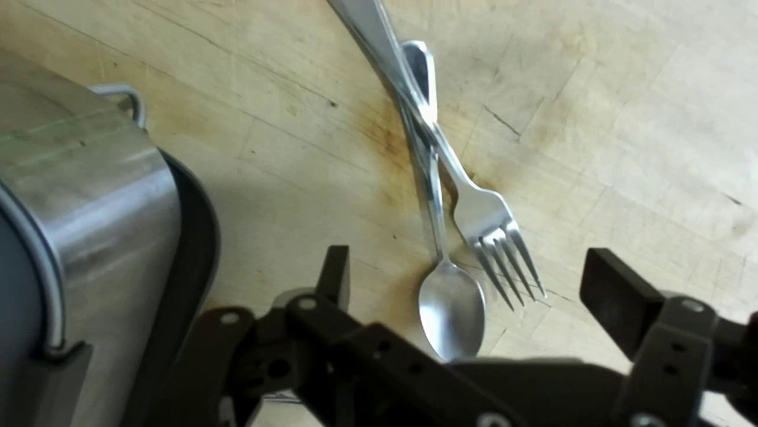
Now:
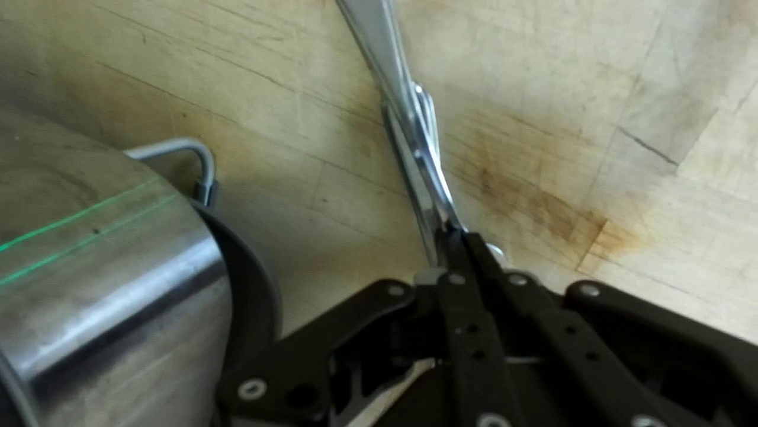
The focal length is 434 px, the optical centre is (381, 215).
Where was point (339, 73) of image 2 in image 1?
[273, 41]
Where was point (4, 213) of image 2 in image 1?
[6, 115]
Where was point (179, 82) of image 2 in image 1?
[112, 32]
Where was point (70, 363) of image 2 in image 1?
[76, 240]
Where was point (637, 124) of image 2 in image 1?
[495, 103]
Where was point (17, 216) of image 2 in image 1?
[17, 120]
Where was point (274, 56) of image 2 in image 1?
[213, 20]
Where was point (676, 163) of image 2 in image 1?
[519, 134]
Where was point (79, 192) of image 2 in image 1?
[59, 110]
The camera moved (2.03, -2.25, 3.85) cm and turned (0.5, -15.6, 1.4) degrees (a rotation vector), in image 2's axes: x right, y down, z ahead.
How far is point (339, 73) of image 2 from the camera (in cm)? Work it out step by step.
Match in image 1: (273, 41)
Lens distortion: small
Corrected for the turn = (273, 41) rotated by (-0.5, 15.6, -1.4) degrees = (389, 52)
Shift in x = 389 - 339 = 50 px
Pixels from centre = 389 - 381 = 8 px
Depth = (focal length * move right - pixels from centre * move ahead) / shift = (434 * 2.03 - 8 * 3.85) / 50 = (881.02 - 30.8) / 50 = 850.22 / 50 = 17.0 cm
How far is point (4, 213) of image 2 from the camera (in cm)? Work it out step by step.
Match in image 1: (6, 115)
Lens distortion: small
Corrected for the turn = (6, 115) rotated by (-0.5, 15.6, -1.4) degrees = (175, 141)
Shift in x = 175 - 4 = 171 px
Pixels from centre = 175 - 381 = -206 px
Depth = (focal length * move right - pixels from centre * move ahead) / shift = (434 * 2.03 - (-206) * 3.85) / 171 = (881.02 - (-793.1)) / 171 = 1674.12 / 171 = 9.8 cm
